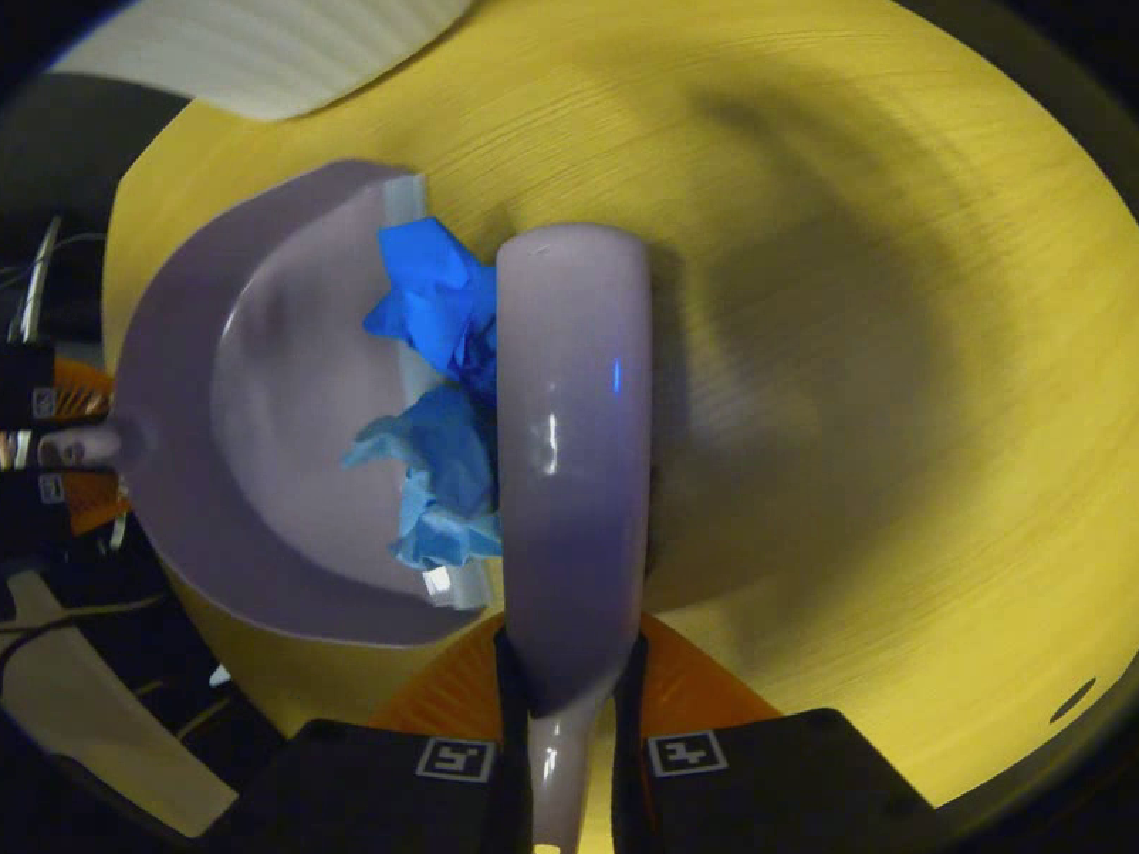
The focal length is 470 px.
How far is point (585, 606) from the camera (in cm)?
10.4
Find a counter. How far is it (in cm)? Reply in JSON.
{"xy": [918, 328], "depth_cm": 11.2}
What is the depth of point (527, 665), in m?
0.109
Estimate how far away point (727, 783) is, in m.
0.055
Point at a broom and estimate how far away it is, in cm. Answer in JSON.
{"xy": [570, 444], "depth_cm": 9.8}
